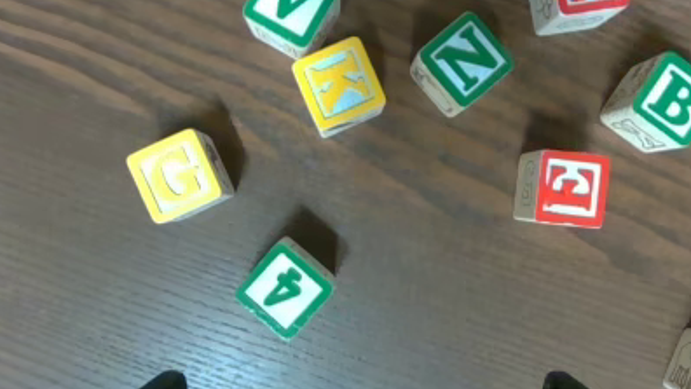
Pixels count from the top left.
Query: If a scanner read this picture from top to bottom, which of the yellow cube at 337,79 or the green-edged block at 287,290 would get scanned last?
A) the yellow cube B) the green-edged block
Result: B) the green-edged block
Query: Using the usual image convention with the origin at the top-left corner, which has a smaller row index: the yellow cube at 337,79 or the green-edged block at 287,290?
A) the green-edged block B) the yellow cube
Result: B) the yellow cube
